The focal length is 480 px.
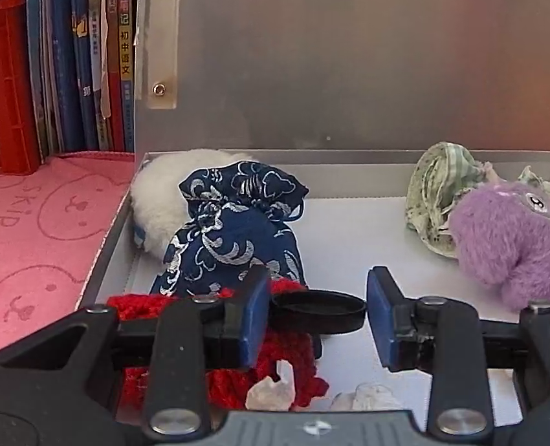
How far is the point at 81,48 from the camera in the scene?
12.59 inches

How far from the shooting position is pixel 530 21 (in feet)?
0.984

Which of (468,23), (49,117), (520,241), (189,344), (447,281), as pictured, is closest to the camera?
(189,344)

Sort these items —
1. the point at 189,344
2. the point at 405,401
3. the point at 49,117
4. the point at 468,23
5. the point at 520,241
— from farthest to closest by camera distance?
the point at 49,117 > the point at 468,23 > the point at 520,241 > the point at 405,401 > the point at 189,344

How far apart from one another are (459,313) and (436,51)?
0.883 ft

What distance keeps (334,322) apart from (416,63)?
23.4 cm

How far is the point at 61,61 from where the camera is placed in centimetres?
32.5

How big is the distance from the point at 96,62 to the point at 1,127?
0.091 meters

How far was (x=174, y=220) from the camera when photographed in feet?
0.769

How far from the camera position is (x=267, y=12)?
30.6cm

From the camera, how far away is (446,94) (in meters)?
0.324

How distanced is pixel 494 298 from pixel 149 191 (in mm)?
187

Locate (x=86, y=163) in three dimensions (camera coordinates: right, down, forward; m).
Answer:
(-0.146, -0.042, 0.353)

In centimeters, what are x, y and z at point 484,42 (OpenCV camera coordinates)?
(15.1, -12.9, 31.0)

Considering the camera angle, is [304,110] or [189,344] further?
[304,110]

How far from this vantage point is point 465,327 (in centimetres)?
9.1

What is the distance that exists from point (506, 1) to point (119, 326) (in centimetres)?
33.7

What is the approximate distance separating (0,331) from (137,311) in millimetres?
97

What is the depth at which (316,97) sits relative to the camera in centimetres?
32.5

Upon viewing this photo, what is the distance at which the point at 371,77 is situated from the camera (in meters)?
0.321

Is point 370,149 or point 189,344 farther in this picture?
point 370,149

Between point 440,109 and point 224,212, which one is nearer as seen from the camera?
point 224,212

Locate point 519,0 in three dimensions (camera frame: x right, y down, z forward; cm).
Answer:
(17.9, -16.1, 29.6)
